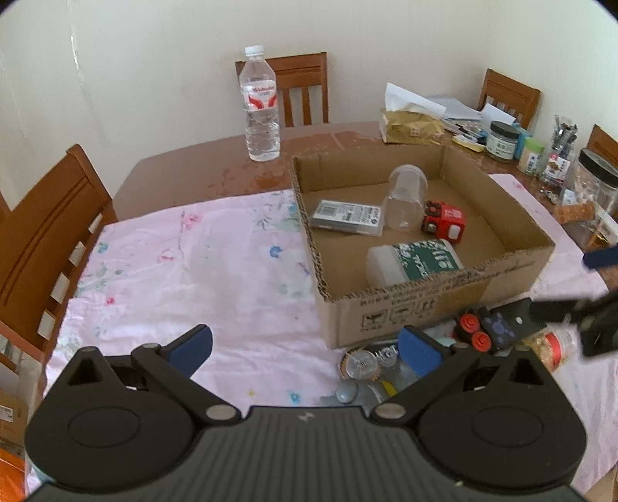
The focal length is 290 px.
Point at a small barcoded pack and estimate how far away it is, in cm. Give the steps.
Pixel: (333, 215)
Edges: (314, 212), (383, 222)
Apparent span = sqrt((383 - 314)^2 + (222 - 212)^2) = 70 px
Actual span: about 8.4 cm
Depth = focal length * actual span / apparent span = 290 * 8.4 / 70 = 34.8 cm
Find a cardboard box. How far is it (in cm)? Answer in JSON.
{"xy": [509, 258], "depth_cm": 20.3}
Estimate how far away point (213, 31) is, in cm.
85.6
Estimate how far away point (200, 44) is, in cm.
88.3
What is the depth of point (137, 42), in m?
0.79
